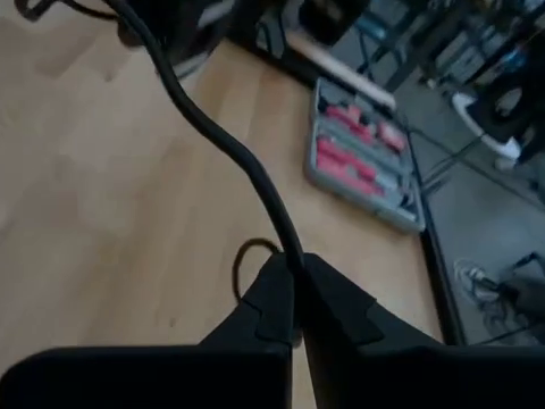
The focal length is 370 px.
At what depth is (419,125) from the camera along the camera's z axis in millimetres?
3101

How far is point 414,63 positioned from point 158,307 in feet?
9.200

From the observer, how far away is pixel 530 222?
124.75 inches

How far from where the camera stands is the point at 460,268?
7.058 ft

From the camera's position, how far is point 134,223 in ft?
1.062

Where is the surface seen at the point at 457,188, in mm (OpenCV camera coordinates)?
(1382, -123, 2807)

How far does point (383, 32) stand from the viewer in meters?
2.844

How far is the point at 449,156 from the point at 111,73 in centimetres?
311.3

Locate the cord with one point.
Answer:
(271, 202)

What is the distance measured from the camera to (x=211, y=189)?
396 mm

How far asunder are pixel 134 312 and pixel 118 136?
0.184 meters

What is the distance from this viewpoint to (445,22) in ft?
8.084

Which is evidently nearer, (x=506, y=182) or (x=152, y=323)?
(x=152, y=323)

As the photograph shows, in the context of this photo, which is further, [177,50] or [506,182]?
[506,182]

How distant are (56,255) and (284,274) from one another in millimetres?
251

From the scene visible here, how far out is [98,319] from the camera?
10.35 inches

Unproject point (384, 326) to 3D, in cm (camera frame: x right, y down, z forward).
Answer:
(1.9, 2.1, 6.3)

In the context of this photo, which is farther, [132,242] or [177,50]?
[132,242]
